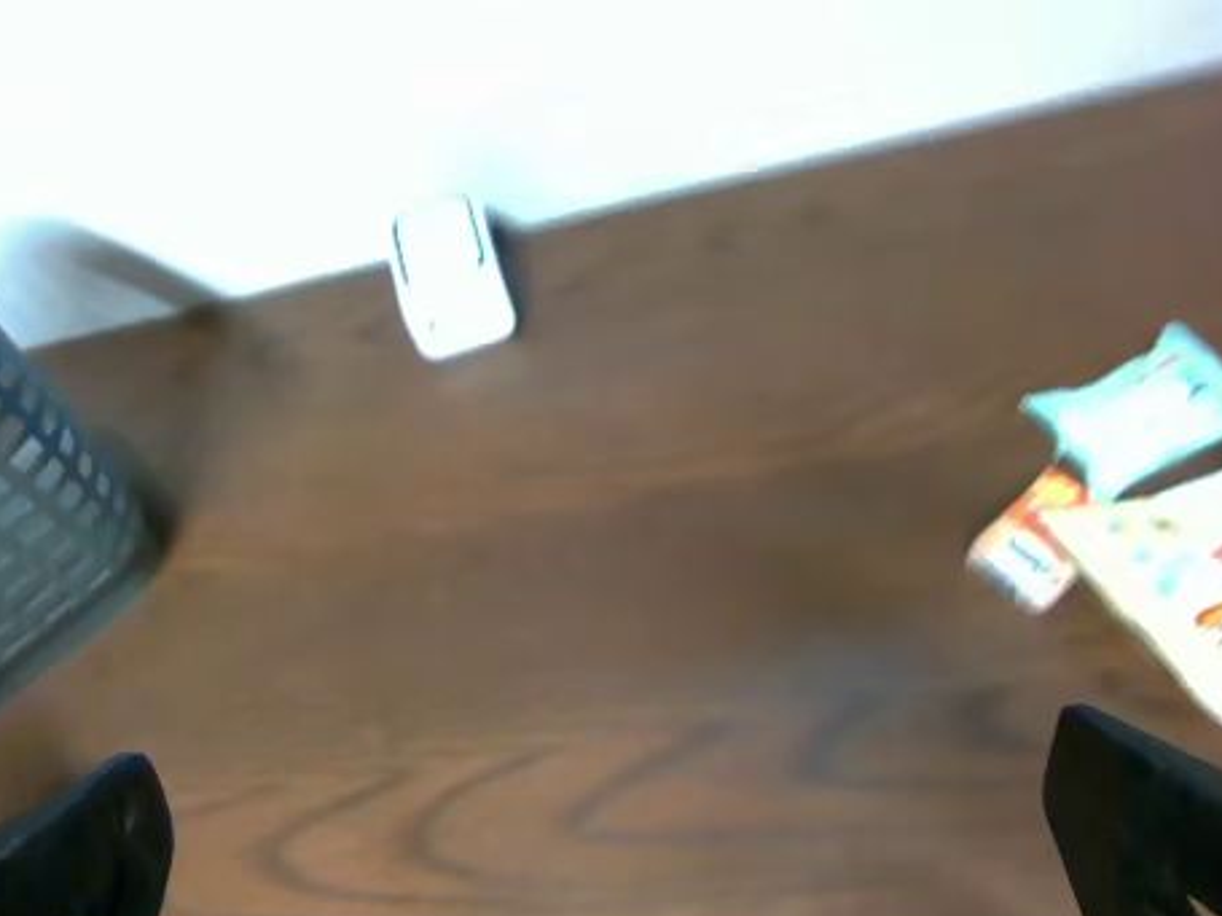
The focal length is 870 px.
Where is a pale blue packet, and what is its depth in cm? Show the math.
Position in the image: (1172, 401)
Opposite edges: (1120, 366), (1170, 464)
Size in the image = sqrt((1170 - 1120)^2 + (464 - 366)^2) = 110 px
True size ≈ 6.9 cm
Distance from the camera = focal length * true size / size in the image = 870 * 6.9 / 110 = 54.6 cm
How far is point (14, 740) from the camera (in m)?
0.626
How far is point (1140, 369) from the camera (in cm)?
55.1
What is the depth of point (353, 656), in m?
0.606
